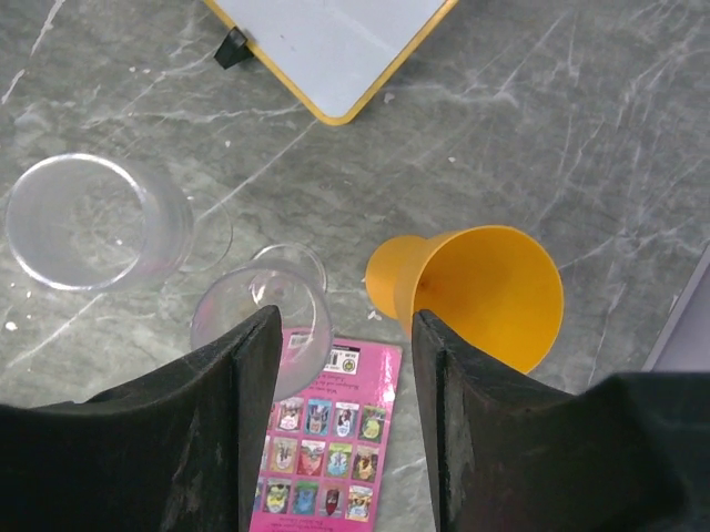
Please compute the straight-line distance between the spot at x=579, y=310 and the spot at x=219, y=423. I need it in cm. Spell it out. forty centimetres
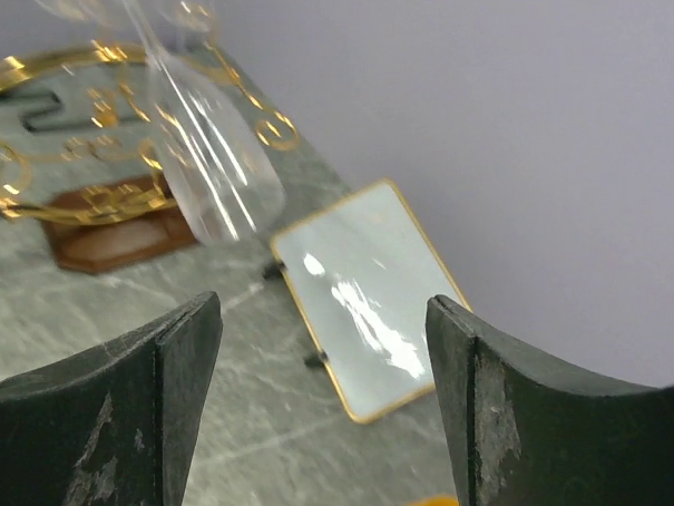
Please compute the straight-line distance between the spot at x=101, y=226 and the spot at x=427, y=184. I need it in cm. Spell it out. forty-nine centimetres
